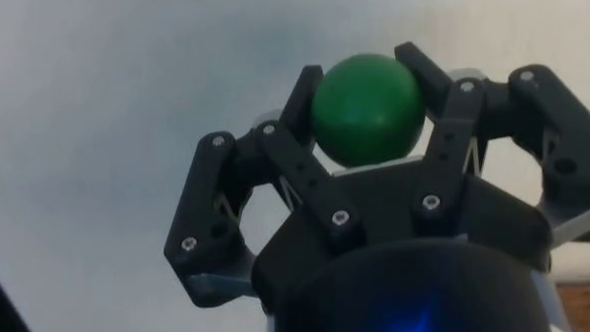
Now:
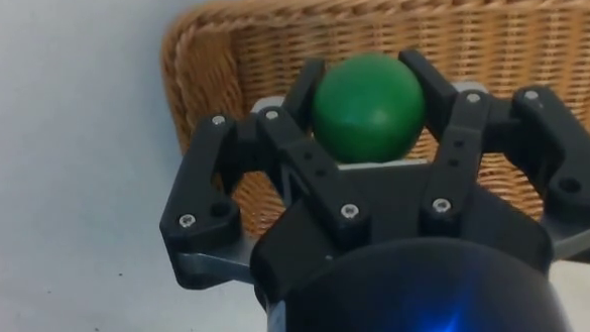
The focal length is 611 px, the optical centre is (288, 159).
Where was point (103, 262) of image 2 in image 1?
out of view
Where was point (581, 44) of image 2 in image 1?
out of view
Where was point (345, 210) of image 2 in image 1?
moved
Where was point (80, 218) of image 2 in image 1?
out of view
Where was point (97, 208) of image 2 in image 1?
out of view
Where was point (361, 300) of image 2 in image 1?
on the gripper
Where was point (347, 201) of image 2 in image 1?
moved
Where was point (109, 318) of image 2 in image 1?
out of view
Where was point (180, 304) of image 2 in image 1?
out of view
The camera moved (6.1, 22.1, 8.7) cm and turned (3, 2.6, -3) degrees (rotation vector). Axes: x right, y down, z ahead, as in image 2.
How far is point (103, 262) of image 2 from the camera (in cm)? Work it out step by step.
Match in image 1: out of view, so can't triangulate
Depth by eye ≈ 51.3 cm
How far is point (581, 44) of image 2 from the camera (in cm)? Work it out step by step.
Match in image 1: out of view, so can't triangulate
Depth by eye ≈ 36.0 cm
